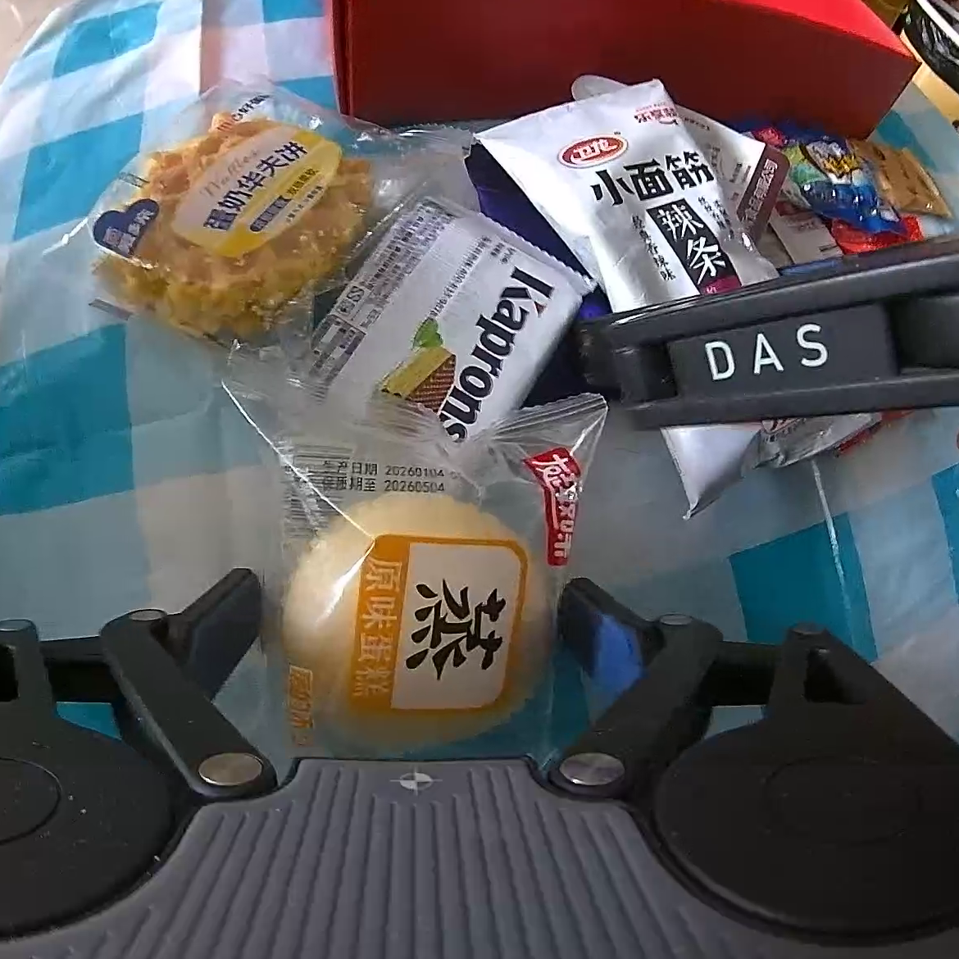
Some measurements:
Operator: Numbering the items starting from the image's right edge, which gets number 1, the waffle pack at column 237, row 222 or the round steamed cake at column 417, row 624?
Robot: the round steamed cake
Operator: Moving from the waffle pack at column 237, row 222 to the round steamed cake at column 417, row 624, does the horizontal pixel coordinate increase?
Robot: yes
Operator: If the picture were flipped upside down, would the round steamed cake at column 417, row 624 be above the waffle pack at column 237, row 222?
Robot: yes
